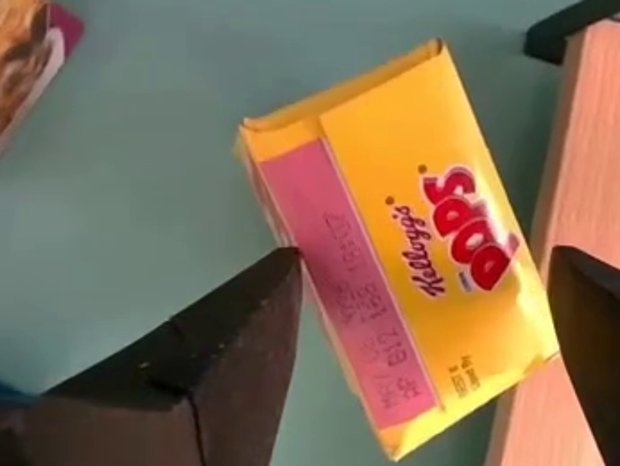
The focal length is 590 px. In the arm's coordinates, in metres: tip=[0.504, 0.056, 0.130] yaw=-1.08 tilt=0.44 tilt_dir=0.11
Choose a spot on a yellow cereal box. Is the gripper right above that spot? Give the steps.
Yellow cereal box: pixel (380, 194)
Going straight down, the gripper lands at: (445, 278)
Offset right in the picture ≈ -0.013 m
Offset up in the picture ≈ 0.016 m
Picture right, in the arm's axes = (cos(yaw), sin(yaw)) = (cos(-1.08), sin(-1.08)) = (0.471, -0.882)
Picture up, in the arm's axes = (-sin(yaw), cos(yaw)) = (0.882, 0.471)
Move = offset right * picture right + offset up * picture up = -0.013 * (0.471, -0.882) + 0.016 * (0.882, 0.471) = (0.008, 0.019) m
Goal = tip + move = (0.504, 0.056) + (0.008, 0.019) = (0.512, 0.075) m
Length of the move = sqrt(0.008^2 + 0.019^2) = 0.021 m
Lined up (within 0.02 m)? 0.021 >= 0.02, so no
